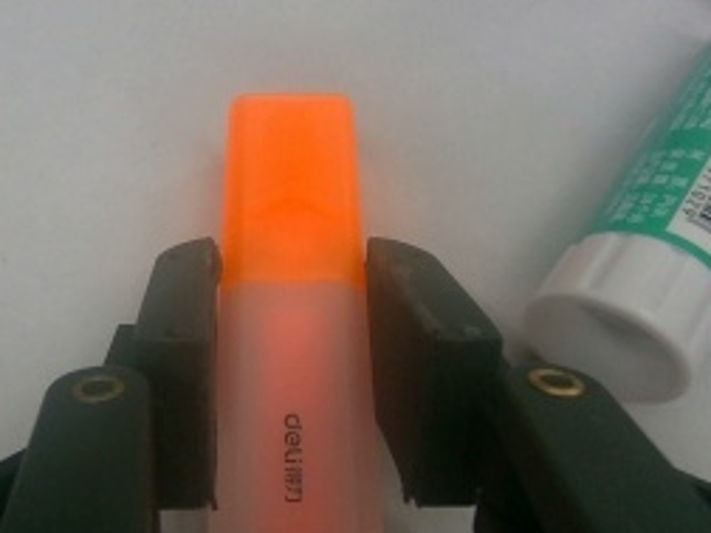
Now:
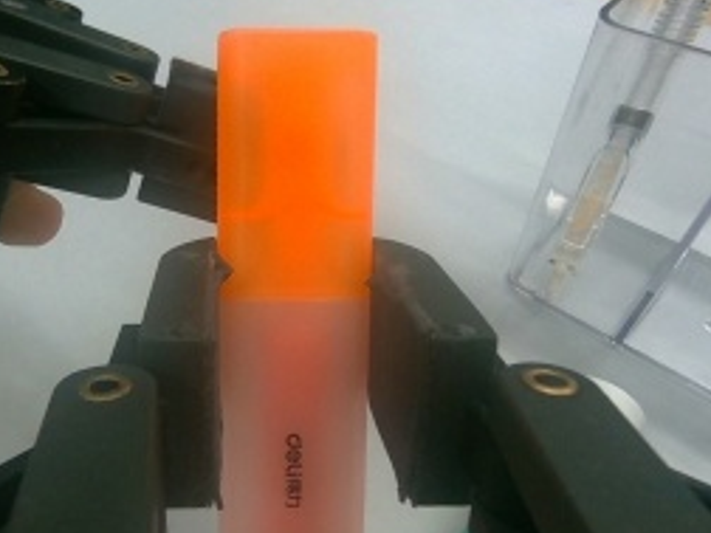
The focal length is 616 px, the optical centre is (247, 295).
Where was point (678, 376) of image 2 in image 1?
out of view
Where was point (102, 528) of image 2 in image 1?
on the gripper
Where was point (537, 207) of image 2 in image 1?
out of view
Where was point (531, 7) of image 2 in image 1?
out of view
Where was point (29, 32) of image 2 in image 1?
moved
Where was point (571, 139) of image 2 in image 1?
out of view
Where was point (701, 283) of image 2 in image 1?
out of view
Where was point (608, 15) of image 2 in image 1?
out of view
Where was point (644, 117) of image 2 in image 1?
out of view
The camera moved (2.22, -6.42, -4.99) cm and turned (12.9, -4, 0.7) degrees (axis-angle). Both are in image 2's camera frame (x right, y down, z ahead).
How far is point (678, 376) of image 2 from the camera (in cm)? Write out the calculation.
In image 1: out of view, so can't triangulate
Depth ~ 19.5 cm
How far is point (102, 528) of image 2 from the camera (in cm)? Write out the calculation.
In image 1: it moves with the camera, so can't triangulate
Depth ~ 5.2 cm
